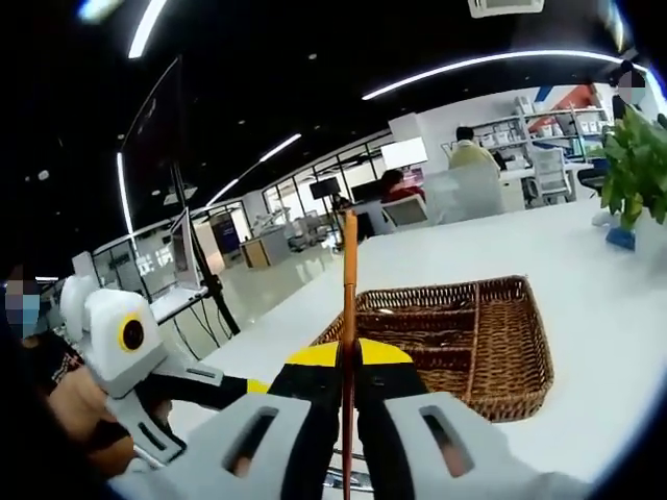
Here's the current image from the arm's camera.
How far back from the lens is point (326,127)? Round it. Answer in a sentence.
Point (326,127) lies at roughly 4.19 m from the camera.
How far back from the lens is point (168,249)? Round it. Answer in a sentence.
Point (168,249) lies at roughly 4.18 m from the camera.
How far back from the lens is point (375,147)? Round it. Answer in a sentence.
Point (375,147) lies at roughly 5.08 m from the camera.
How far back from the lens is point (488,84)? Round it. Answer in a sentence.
Point (488,84) lies at roughly 3.05 m from the camera.
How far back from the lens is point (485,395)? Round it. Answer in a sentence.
Point (485,395) lies at roughly 0.18 m from the camera.
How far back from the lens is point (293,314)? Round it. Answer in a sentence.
Point (293,314) lies at roughly 0.59 m from the camera.
